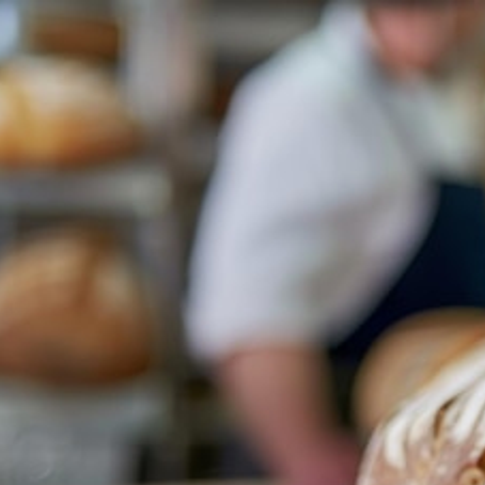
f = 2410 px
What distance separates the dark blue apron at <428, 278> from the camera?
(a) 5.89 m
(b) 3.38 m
b
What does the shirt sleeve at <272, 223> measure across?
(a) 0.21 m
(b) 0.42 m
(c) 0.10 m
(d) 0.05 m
a
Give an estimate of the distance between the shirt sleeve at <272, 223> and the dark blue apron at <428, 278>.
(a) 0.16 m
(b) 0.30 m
b
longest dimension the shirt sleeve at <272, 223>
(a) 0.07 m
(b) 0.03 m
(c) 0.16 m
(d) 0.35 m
d
